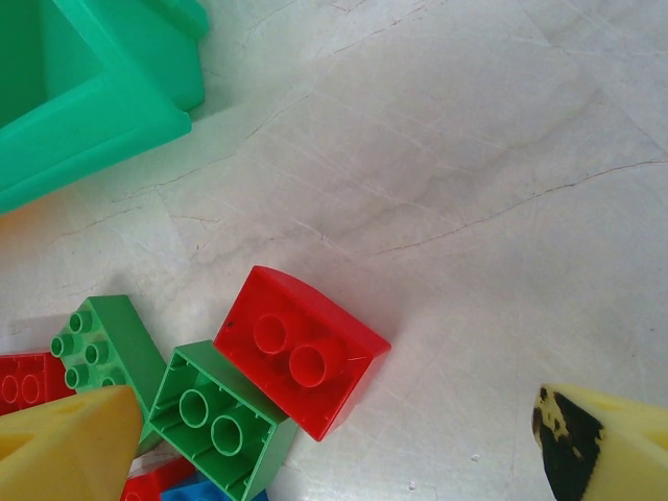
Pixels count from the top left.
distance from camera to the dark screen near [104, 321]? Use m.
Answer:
no dark screen in view
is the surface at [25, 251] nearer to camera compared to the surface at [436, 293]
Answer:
no
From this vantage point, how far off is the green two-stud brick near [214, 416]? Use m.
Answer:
0.139
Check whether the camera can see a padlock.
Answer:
no
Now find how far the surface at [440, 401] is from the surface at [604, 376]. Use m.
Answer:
0.045
